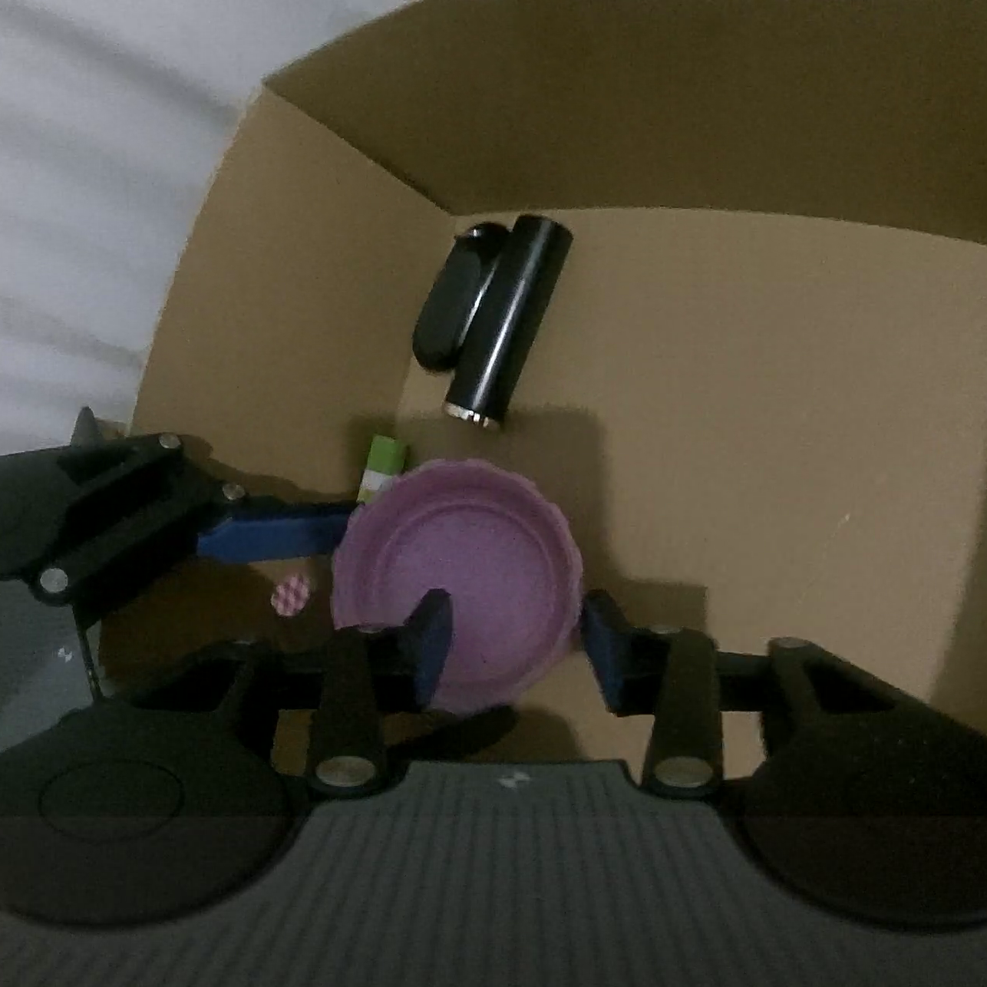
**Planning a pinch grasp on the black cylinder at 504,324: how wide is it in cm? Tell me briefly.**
Just about 2.4 cm.

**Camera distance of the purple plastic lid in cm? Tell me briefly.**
Roughly 16.4 cm.

